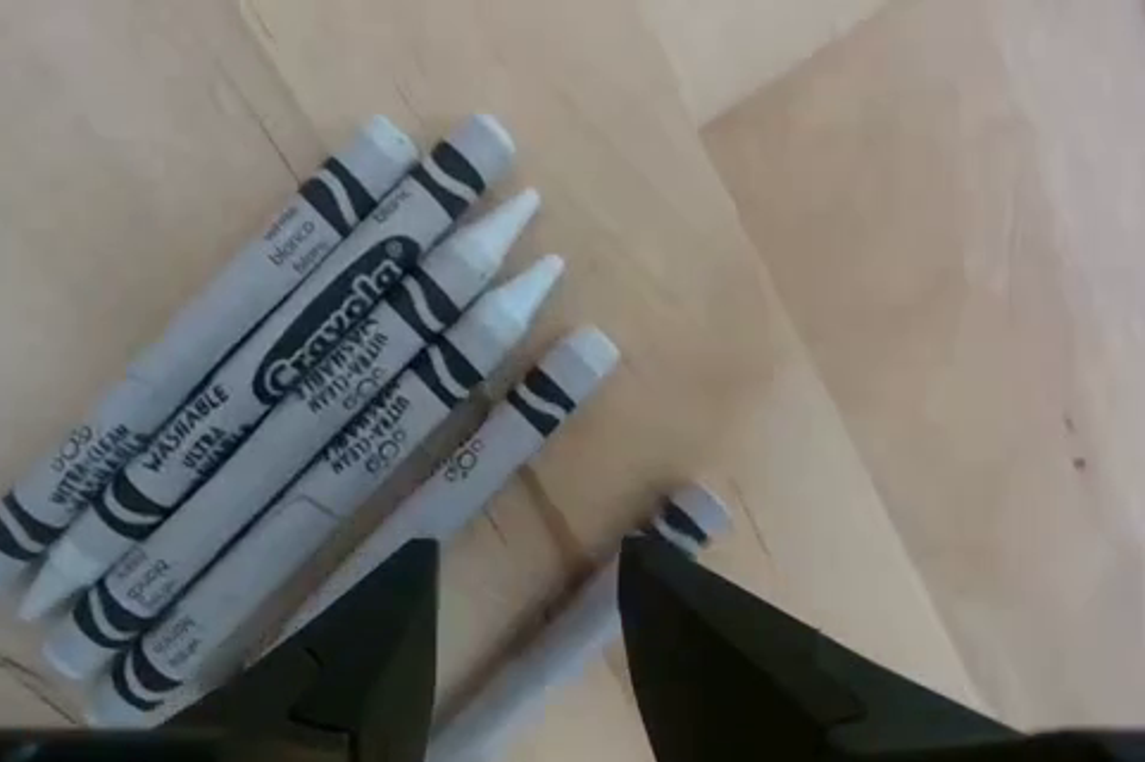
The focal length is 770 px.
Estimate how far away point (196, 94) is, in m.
0.100
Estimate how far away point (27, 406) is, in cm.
10.4
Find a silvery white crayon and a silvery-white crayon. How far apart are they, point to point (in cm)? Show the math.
Silvery white crayon: pixel (360, 272), depth ≈ 10.0 cm
Silvery-white crayon: pixel (360, 175), depth ≈ 9.9 cm
Gap across the image ≈ 1.2 cm
Depth gap = 10.0 - 9.9 = 0.1 cm
Distance = √(gap across the image² + depth gap²) = √(1.2² + 0.1²) = 1.2 cm
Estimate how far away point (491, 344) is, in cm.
10.4
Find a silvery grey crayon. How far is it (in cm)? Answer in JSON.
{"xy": [424, 305], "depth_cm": 10.2}
